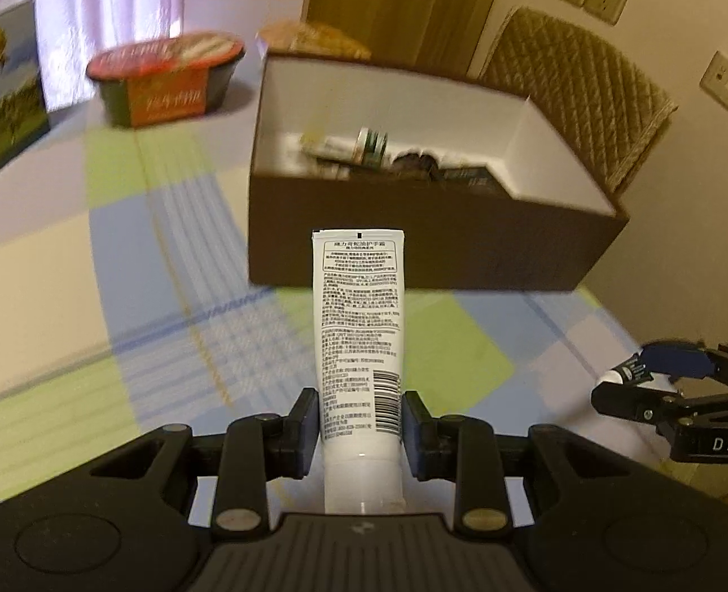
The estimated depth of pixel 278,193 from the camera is 27.1 centimeters.
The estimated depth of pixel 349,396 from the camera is 13.7 centimeters.
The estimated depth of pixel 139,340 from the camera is 29.3 centimeters.
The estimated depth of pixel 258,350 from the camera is 31.3 centimeters.
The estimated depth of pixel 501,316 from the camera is 38.4 centimeters.
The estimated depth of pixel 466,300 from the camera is 38.8 centimeters.
